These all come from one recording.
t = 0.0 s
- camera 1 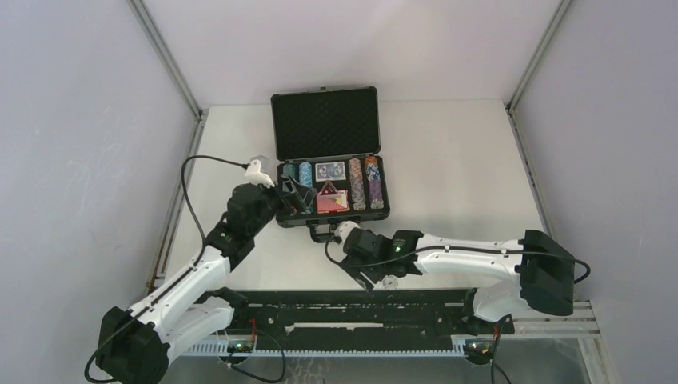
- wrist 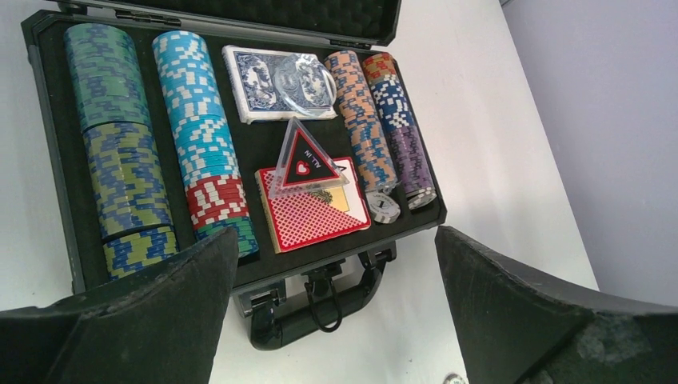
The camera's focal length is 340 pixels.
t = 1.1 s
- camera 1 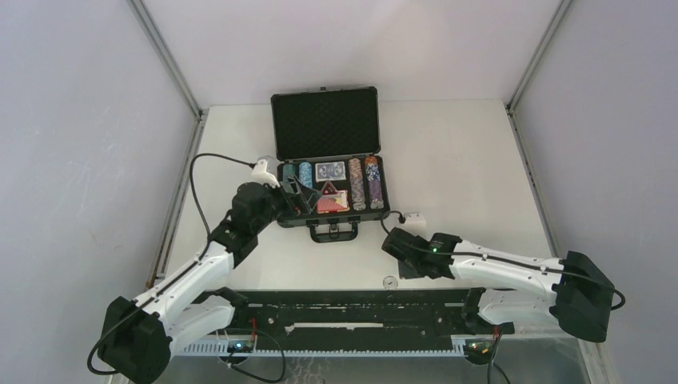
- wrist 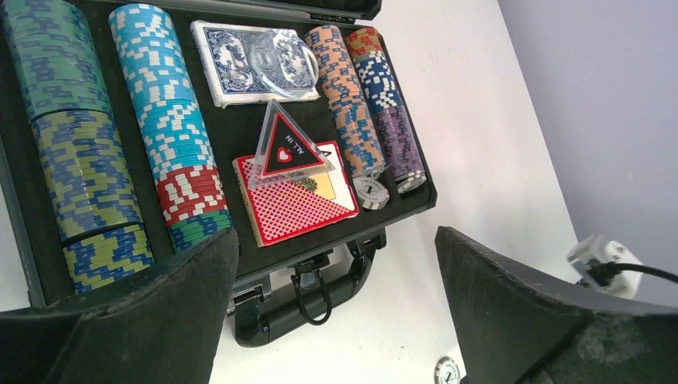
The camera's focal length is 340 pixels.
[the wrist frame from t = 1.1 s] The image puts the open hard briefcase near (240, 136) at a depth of 25.2 centimetres.
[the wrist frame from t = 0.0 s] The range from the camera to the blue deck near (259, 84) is 28.2 centimetres.
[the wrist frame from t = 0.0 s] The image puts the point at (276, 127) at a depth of 28.7 centimetres.
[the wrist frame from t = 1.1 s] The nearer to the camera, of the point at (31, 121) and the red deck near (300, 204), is the point at (31, 121).
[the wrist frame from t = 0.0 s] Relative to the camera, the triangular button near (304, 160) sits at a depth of 27.2 centimetres.
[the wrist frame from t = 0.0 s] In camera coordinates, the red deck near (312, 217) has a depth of 27.5 centimetres.
